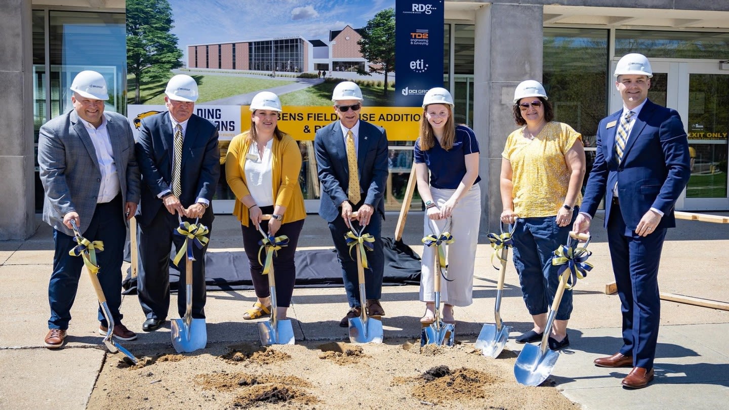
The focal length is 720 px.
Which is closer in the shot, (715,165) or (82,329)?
(82,329)

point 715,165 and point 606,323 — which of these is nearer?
point 606,323

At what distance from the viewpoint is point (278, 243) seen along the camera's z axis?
526cm

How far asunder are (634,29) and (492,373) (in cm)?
903

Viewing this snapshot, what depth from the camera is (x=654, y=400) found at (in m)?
4.12

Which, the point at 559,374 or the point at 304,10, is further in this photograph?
the point at 304,10

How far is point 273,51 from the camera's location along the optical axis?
977 cm

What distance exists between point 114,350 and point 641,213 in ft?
11.4

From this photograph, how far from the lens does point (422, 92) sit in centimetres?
873

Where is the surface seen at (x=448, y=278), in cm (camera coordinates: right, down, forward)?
(63, 55, 540)

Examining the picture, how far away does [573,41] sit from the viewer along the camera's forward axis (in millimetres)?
11703

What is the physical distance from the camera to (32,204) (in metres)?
9.16

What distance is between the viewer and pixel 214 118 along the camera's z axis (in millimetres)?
8836

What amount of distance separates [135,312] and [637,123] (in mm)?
4151

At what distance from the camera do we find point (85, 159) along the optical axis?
5004mm

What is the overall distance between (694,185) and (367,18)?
6569mm

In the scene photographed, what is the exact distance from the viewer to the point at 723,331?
5539mm

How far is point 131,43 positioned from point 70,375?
17.8 feet

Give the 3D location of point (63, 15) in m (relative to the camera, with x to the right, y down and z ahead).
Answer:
(-4.50, -2.83, 10.73)

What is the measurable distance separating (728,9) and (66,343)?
31.9 ft

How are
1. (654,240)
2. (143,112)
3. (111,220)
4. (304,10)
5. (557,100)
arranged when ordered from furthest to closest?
(557,100) > (304,10) > (143,112) > (111,220) > (654,240)

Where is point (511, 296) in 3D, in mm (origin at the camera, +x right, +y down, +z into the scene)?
(1360, 853, 6652)

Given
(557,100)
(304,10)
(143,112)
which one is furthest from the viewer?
(557,100)
